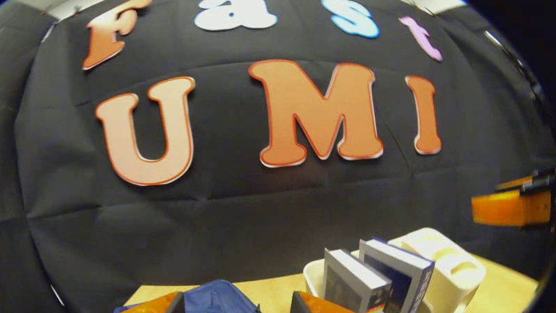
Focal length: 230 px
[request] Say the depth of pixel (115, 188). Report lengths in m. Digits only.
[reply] 0.486
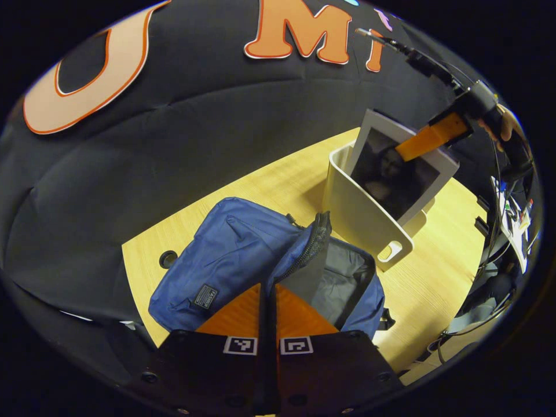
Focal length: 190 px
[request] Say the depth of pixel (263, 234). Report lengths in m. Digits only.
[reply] 0.333
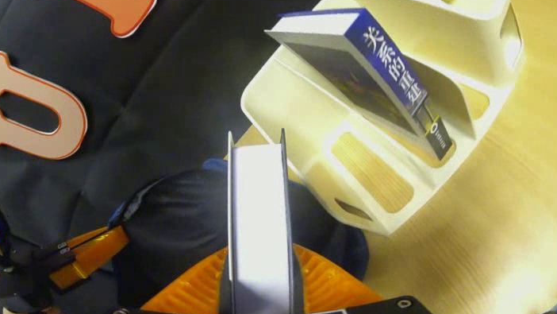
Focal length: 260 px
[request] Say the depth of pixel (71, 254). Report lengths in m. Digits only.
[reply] 0.174
